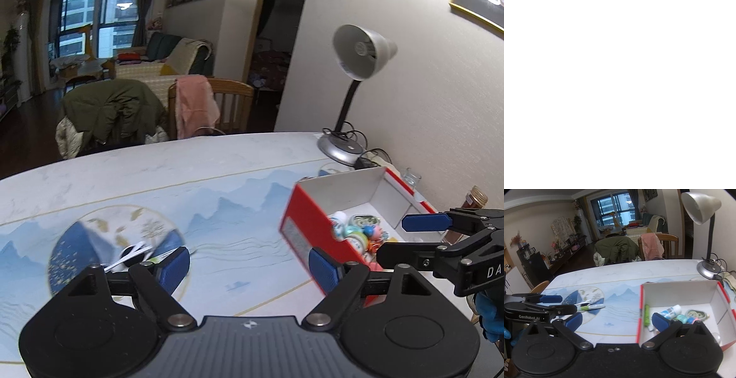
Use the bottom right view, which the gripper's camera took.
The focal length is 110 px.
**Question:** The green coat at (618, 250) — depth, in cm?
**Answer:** I'd estimate 127.4 cm.

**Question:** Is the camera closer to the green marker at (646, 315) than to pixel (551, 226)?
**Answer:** Yes.

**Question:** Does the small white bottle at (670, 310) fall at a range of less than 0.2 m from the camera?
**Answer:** No.

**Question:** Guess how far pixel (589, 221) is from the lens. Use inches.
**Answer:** That's 162.7 in.

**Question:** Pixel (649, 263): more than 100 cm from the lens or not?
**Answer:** No.

